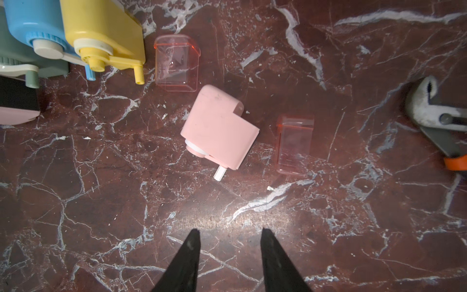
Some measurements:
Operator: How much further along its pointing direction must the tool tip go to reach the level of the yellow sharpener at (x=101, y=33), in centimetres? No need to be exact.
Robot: about 15 centimetres
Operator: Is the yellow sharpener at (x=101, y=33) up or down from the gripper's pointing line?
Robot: up
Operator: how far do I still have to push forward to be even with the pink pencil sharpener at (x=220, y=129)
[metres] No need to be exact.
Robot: about 0.10 metres
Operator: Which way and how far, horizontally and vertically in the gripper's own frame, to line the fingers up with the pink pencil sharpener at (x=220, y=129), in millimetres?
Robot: 12 millimetres left, 23 millimetres up
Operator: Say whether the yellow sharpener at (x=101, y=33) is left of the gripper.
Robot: yes
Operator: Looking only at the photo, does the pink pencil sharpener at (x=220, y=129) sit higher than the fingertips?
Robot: yes
